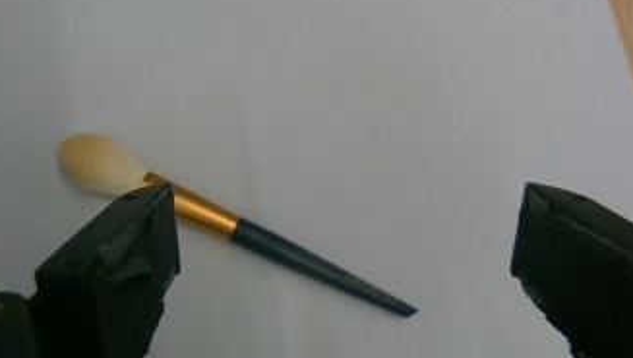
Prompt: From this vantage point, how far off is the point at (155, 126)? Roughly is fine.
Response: 0.20 meters

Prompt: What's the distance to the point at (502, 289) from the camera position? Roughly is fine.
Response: 0.24 meters

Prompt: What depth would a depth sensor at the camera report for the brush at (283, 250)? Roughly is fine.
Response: 0.20 meters

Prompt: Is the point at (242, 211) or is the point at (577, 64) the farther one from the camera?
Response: the point at (577, 64)

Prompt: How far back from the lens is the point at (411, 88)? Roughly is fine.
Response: 0.26 meters

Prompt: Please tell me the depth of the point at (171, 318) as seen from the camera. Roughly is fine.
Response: 0.18 meters

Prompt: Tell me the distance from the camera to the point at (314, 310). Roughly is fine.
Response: 0.20 meters

